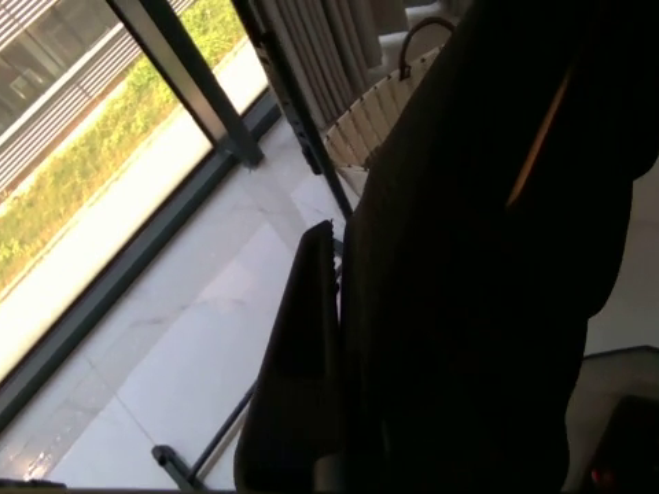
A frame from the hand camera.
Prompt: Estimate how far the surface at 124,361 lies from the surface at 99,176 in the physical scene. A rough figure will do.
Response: 225 centimeters

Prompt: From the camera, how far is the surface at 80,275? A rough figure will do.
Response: 117 centimeters

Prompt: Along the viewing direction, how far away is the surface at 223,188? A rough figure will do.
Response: 118 centimeters

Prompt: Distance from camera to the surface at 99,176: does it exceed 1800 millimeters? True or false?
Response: True

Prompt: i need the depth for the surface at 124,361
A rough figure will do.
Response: 103 centimeters

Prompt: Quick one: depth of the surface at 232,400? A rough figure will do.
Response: 94 centimeters

